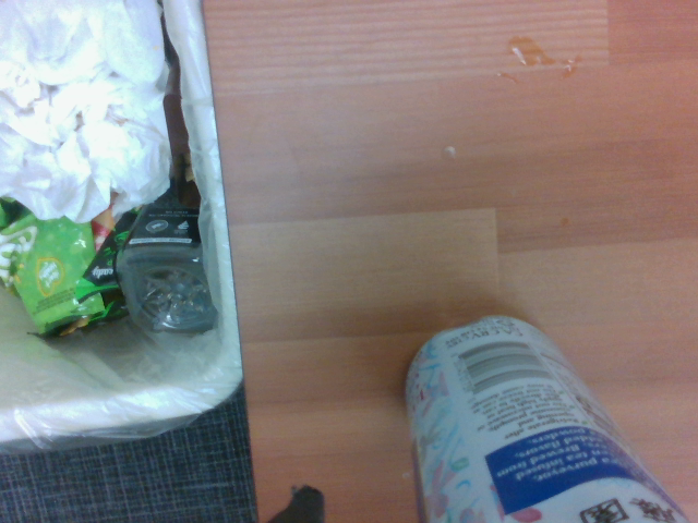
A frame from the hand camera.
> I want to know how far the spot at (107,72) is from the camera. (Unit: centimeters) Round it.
39cm
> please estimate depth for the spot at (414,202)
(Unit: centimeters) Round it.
23cm
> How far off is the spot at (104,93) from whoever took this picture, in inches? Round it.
15in
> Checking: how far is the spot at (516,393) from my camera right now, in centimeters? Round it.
16cm
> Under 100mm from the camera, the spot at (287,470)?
No
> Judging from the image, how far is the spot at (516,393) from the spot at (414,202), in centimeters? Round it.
9cm
